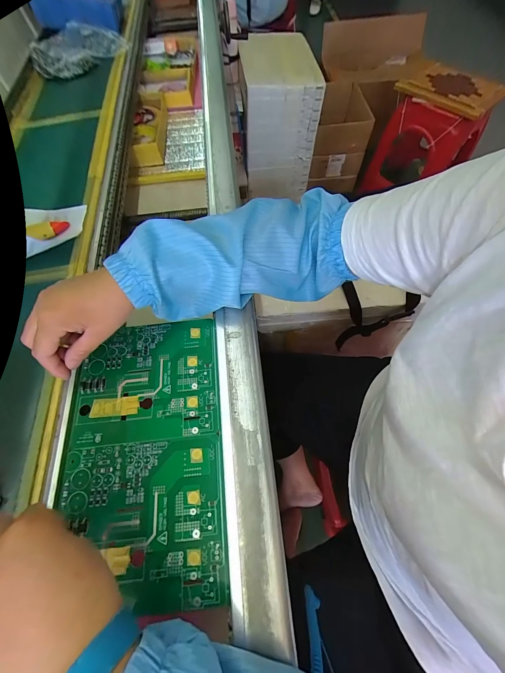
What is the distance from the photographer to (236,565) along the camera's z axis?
0.808 ft

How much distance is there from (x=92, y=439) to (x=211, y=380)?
14.1 cm

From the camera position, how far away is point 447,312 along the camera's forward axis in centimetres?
23.4

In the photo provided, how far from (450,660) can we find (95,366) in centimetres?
51.8

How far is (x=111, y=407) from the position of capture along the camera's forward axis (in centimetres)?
32.3

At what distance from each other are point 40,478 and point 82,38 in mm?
1092

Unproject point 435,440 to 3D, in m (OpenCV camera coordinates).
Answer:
(0.151, 0.086, 0.237)

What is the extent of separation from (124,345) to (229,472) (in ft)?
0.656

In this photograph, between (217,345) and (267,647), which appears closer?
(267,647)

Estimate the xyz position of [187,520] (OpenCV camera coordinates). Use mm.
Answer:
(-61, 173, 270)

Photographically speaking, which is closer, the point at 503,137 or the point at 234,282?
the point at 234,282

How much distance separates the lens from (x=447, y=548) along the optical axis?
0.198m

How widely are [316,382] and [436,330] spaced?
0.350 m

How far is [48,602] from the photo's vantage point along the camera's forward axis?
0.172 metres

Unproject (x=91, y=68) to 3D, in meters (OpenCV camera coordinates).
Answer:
(-0.419, -0.699, 0.746)

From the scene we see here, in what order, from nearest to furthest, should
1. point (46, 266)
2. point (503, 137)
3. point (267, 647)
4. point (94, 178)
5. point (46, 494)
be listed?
point (267, 647) → point (46, 494) → point (46, 266) → point (94, 178) → point (503, 137)

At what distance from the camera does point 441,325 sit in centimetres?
24.2

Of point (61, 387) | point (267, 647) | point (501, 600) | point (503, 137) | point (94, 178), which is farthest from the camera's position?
point (503, 137)

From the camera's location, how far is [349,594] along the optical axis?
419mm

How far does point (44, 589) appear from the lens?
176 mm

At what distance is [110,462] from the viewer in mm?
298

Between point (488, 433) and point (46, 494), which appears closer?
point (488, 433)

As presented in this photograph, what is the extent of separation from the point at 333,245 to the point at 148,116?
31.74 inches
